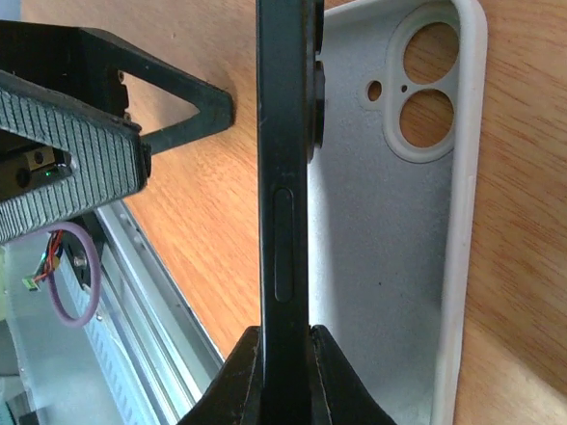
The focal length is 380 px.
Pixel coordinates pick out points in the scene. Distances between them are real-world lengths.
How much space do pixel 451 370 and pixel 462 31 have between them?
0.294 feet

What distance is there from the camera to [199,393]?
0.731 feet

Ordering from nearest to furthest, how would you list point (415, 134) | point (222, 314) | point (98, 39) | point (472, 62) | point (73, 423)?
point (472, 62)
point (415, 134)
point (98, 39)
point (222, 314)
point (73, 423)

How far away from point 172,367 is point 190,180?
127mm

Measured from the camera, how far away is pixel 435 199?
0.106 meters

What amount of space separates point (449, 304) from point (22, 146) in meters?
0.168

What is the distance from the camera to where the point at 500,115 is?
0.308 ft

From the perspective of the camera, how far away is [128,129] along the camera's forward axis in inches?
3.50

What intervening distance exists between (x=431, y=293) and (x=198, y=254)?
0.439 feet

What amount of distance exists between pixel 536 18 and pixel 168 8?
181 millimetres

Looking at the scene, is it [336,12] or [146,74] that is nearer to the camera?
[336,12]

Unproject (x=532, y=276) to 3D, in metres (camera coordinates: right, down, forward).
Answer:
(0.061, 0.016, 0.092)

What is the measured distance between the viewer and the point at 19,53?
0.462 ft

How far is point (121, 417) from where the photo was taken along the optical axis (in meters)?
0.321

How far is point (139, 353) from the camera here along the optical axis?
0.283 meters

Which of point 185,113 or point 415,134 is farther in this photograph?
point 185,113

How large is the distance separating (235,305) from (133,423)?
7.77 inches

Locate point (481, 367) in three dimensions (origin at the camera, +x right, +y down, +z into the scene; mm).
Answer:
(55, 43, 104)

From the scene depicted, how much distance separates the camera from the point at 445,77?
0.333ft

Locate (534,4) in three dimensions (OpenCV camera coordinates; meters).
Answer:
(0.058, -0.048, 0.086)

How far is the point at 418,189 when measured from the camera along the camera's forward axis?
0.109 metres

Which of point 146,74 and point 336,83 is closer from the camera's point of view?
point 336,83

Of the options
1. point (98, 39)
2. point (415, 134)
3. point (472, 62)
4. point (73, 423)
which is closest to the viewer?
point (472, 62)
